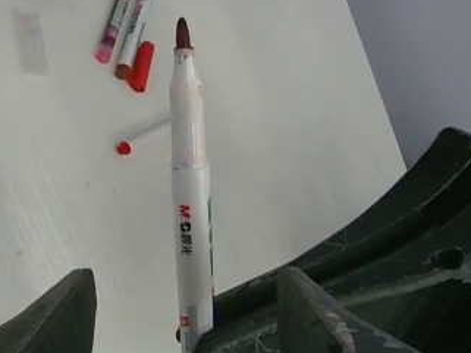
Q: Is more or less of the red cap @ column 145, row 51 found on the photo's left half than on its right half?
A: more
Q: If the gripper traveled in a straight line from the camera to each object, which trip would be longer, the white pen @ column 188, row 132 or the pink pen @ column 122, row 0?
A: the pink pen
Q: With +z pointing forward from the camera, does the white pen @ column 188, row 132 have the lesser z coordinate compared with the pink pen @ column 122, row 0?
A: yes
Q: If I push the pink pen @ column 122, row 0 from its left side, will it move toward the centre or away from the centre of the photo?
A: toward the centre
